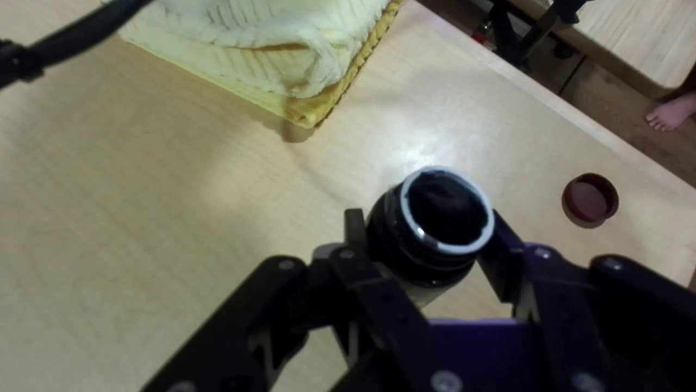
the lid real width = 43 millimetres.
est. distance the bottle located at [400, 252] to the lid located at [590, 201] = 259 millimetres.
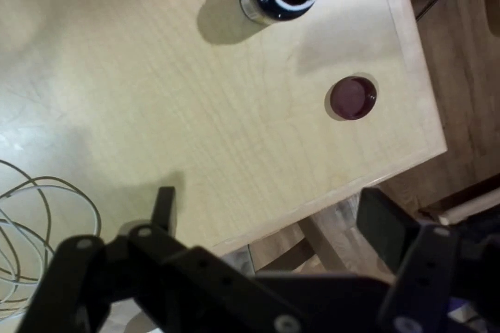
the dark red lid real width = 44 millimetres.
